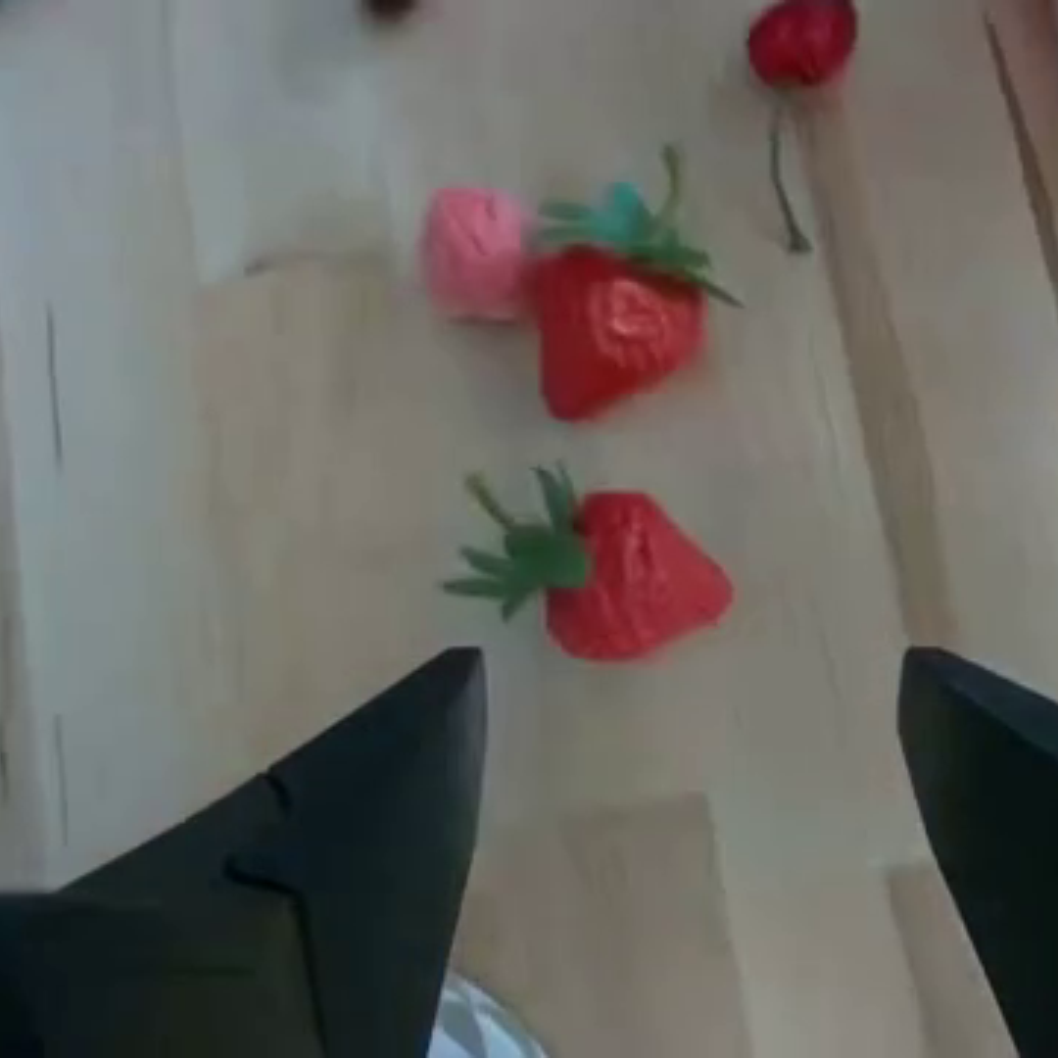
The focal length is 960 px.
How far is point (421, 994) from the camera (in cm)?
8.1
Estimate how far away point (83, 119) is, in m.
0.206
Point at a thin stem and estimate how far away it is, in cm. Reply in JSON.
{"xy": [780, 119], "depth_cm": 19.7}
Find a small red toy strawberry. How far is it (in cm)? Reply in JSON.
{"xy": [636, 586], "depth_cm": 16.4}
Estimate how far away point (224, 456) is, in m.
0.196
